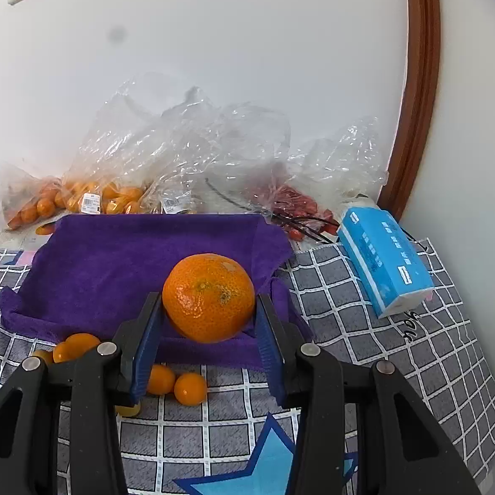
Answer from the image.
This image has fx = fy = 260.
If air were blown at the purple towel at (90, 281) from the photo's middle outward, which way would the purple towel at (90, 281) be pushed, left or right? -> Left.
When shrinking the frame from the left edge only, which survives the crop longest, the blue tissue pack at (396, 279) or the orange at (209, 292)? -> The blue tissue pack.
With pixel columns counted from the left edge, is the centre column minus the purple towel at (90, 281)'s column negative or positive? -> Positive.
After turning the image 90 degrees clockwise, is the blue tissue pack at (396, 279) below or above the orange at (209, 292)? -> Below.
